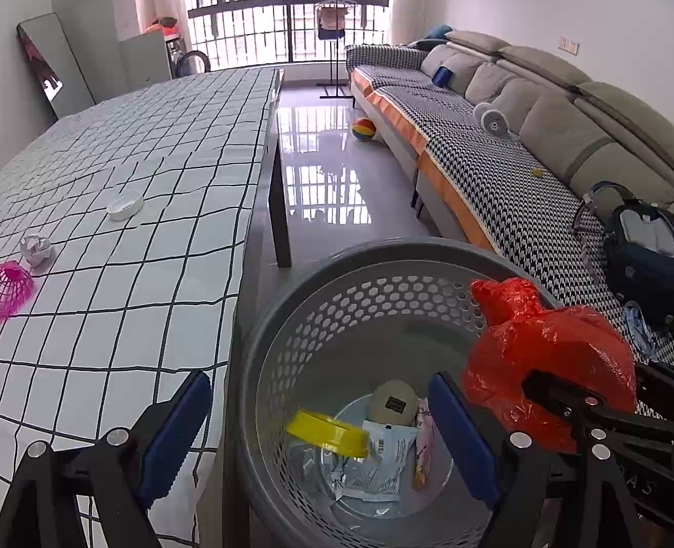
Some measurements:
### Let me check the distance from the sofa near 550,150 to the grey perforated basket near 361,264. (Unit: centimeters) Roughly is fine. Say it as you would aloud.
One hundred twenty-eight centimetres.

### Let me check the distance from point 448,473 to the table near 104,232. (Unit: centimeters) Roughly is fine. Say it as you would aloud.
Forty-eight centimetres.

### Let me check the distance from point 395,293 to the white lid near 126,206. (Unit: centimeters) Roughly is fine. Say it as you would aloud.
Twenty-eight centimetres.

### Let me check the distance from point 178,40 to point 380,339. (Unit: centimeters) Roughly is fine. Say it as you would aloud.
Three hundred seventy-one centimetres.

### Let me check the distance from point 401,86 to point 345,78. (Unit: centimeters) Roughly is fine. Say it as you would aloud.
One hundred ninety-three centimetres.

